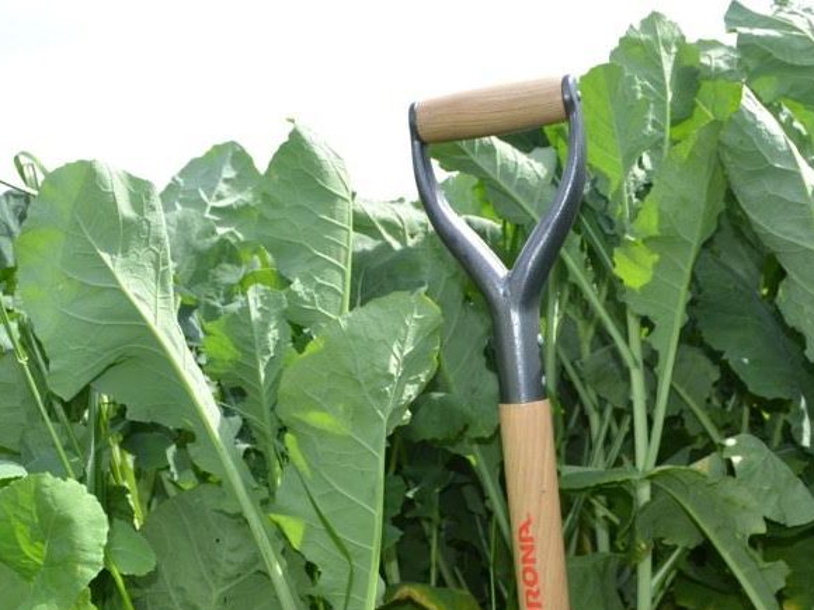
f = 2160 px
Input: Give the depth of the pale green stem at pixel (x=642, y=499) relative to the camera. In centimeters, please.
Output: 172 centimeters
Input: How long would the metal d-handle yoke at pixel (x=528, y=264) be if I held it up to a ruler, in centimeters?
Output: 25 centimeters
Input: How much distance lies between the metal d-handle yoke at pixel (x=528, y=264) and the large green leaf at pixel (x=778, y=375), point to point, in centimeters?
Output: 25 centimeters
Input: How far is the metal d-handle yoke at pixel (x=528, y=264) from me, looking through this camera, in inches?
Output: 63 inches
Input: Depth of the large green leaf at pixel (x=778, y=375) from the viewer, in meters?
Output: 1.73 meters
